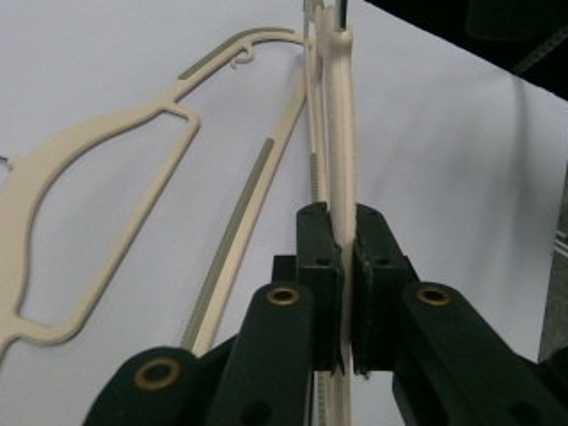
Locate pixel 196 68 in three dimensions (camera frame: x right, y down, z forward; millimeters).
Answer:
(-62, -102, 274)

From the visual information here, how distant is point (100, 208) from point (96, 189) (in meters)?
0.013

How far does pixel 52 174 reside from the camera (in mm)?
204

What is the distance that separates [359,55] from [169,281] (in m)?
0.250

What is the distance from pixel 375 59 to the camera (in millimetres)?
331

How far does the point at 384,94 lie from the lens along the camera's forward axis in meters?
0.304

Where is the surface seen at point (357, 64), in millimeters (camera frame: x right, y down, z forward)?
(62, -124, 321)

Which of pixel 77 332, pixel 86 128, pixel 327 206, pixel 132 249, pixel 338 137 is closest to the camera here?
pixel 338 137

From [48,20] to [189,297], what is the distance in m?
0.230

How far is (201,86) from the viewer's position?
0.268 meters

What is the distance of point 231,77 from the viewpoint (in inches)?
10.99

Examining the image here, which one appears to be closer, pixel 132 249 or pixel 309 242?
pixel 309 242

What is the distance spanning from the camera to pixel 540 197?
27.3 centimetres

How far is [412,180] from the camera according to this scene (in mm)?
257

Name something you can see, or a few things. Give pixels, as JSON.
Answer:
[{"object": "cream hanger", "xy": [339, 132]}]

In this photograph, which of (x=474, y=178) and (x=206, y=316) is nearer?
(x=206, y=316)

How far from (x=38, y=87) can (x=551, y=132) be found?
0.389 metres

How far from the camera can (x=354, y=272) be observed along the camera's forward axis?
88 mm
